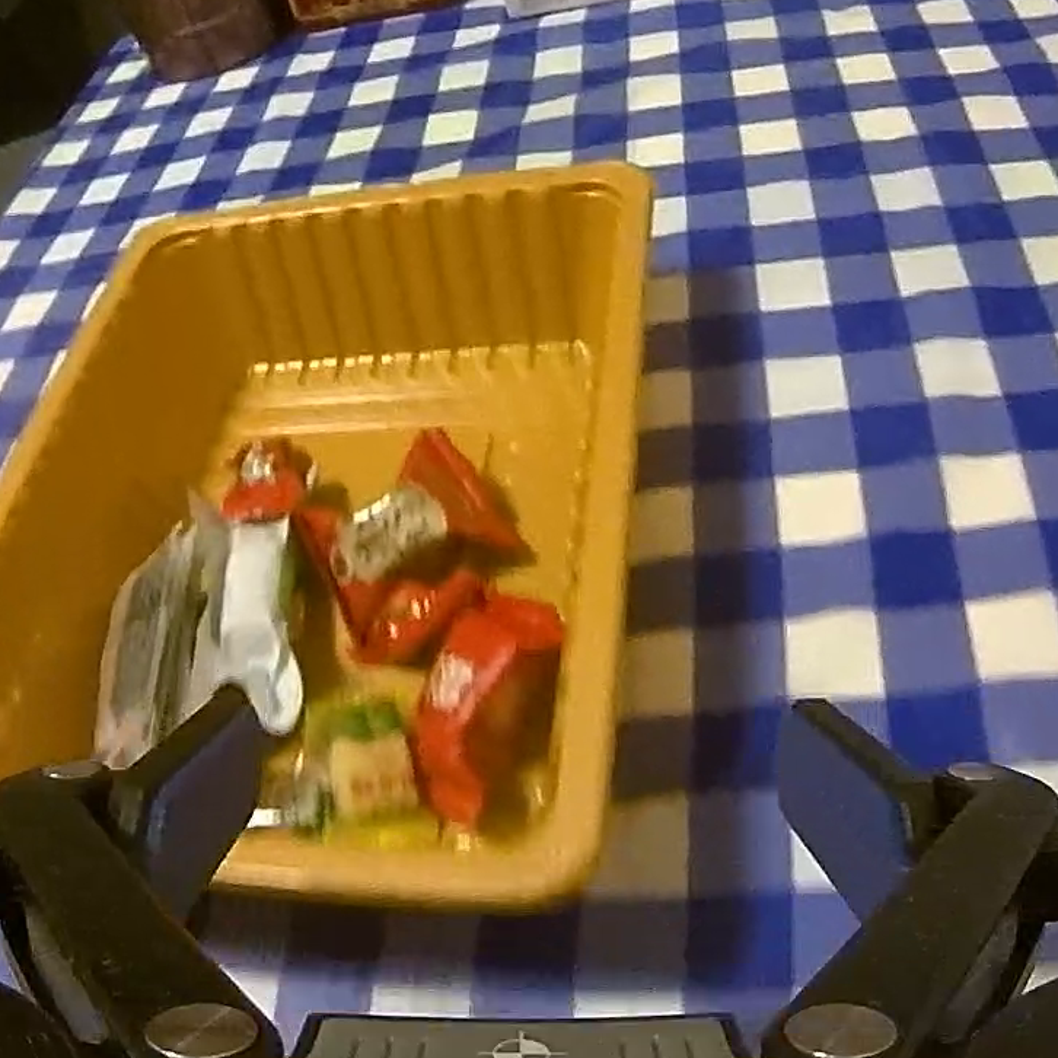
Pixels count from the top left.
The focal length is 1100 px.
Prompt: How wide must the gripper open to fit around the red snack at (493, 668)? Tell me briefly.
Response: 3.0 cm wide.

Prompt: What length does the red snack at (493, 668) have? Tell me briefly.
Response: 6.4 cm or so.

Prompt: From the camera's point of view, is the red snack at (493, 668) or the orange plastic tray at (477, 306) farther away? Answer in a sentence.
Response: It's the orange plastic tray.

